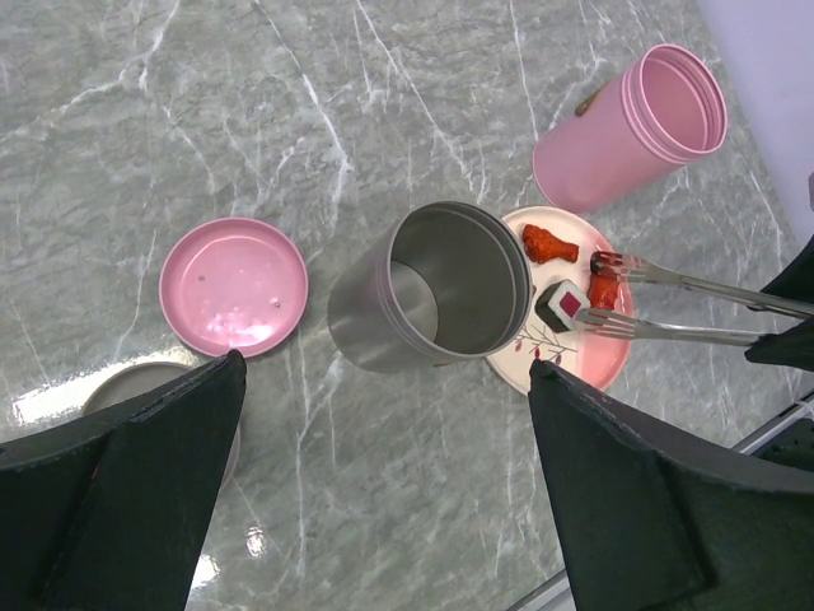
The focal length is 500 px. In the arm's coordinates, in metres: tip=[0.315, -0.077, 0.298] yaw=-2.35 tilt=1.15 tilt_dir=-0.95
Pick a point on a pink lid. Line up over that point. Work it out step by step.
Pink lid: at (233, 285)
Where the gripper would land: (271, 406)
Error right in the picture ≈ -0.038 m
Error up in the picture ≈ 0.096 m
Picture right, in the arm's axes = (cos(yaw), sin(yaw)) = (cos(-2.35), sin(-2.35)) = (-0.703, -0.711)
Picture up, in the arm's axes = (-sin(yaw), cos(yaw)) = (0.711, -0.703)
Move = error right * picture right + error up * picture up = -0.038 * (-0.703, -0.711) + 0.096 * (0.711, -0.703) = (0.095, -0.040) m
New position = tip + move = (0.315, -0.077) + (0.095, -0.040) = (0.410, -0.117) m
Length of the move = sqrt(0.095^2 + (-0.040)^2) = 0.103 m
Lined up already (within 0.02 m)? 0.103 >= 0.02, so no
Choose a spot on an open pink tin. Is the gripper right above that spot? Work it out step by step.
Open pink tin: at (630, 127)
Where the gripper would land: (271, 406)
Error right in the picture ≈ 0.278 m
Error up in the picture ≈ 0.246 m
Picture right, in the arm's axes = (cos(yaw), sin(yaw)) = (cos(-2.35), sin(-2.35)) = (-0.703, -0.711)
Picture up, in the arm's axes = (-sin(yaw), cos(yaw)) = (0.711, -0.703)
Move = error right * picture right + error up * picture up = 0.278 * (-0.703, -0.711) + 0.246 * (0.711, -0.703) = (-0.021, -0.371) m
New position = tip + move = (0.315, -0.077) + (-0.021, -0.371) = (0.294, -0.448) m
Length of the move = sqrt((-0.021)^2 + (-0.371)^2) = 0.372 m
Lined up (within 0.02 m)? 0.372 >= 0.02, so no
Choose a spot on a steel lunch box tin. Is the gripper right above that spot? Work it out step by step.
Steel lunch box tin: at (439, 287)
Where the gripper would land: (271, 406)
Error right in the picture ≈ 0.138 m
Error up in the picture ≈ 0.109 m
Picture right, in the arm's axes = (cos(yaw), sin(yaw)) = (cos(-2.35), sin(-2.35)) = (-0.703, -0.711)
Picture up, in the arm's axes = (-sin(yaw), cos(yaw)) = (0.711, -0.703)
Move = error right * picture right + error up * picture up = 0.138 * (-0.703, -0.711) + 0.109 * (0.711, -0.703) = (-0.020, -0.175) m
New position = tip + move = (0.315, -0.077) + (-0.020, -0.175) = (0.295, -0.252) m
Length of the move = sqrt((-0.020)^2 + (-0.175)^2) = 0.176 m
Lined up (within 0.02 m)? 0.176 >= 0.02, so no
